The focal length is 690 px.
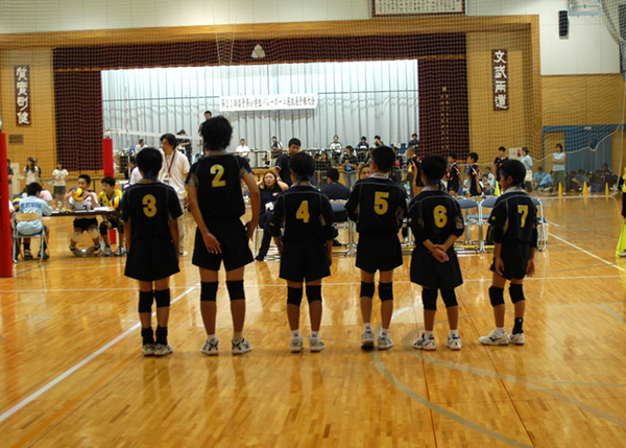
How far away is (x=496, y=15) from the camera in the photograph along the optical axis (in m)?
21.5

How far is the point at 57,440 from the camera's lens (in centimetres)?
343

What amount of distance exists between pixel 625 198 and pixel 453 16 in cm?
1419

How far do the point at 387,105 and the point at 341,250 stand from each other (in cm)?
1582

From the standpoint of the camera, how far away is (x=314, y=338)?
16.3ft

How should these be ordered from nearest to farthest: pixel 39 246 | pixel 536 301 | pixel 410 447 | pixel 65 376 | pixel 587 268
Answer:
1. pixel 410 447
2. pixel 65 376
3. pixel 536 301
4. pixel 587 268
5. pixel 39 246

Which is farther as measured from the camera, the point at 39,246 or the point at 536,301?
the point at 39,246

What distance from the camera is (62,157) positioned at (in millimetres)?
23938

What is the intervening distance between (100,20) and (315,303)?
64.6 feet

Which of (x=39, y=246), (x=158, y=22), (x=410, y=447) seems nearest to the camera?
(x=410, y=447)

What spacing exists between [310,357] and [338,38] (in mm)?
18773

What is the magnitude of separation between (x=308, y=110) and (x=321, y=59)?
11.8 ft

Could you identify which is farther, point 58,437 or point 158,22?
point 158,22

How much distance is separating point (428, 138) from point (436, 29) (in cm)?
374

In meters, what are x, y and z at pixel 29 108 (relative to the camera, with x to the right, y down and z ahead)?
(-9.76, -3.99, 23.61)

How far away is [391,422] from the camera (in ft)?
11.6

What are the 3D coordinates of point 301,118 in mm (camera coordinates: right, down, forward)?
(-454, -3990, 25953)

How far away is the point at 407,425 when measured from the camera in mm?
3486

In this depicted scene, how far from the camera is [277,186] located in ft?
31.9

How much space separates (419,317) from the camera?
6023 millimetres

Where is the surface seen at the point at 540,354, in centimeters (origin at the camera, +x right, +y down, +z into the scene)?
(157, 90, 473)

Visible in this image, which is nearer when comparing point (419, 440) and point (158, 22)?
point (419, 440)

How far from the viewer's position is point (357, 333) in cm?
551
